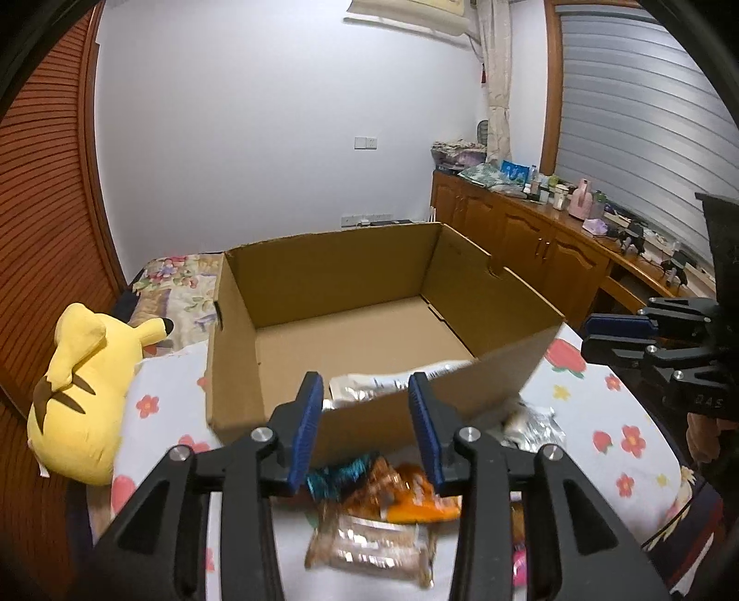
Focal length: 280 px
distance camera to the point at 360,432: 18 cm
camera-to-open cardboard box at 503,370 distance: 21 cm
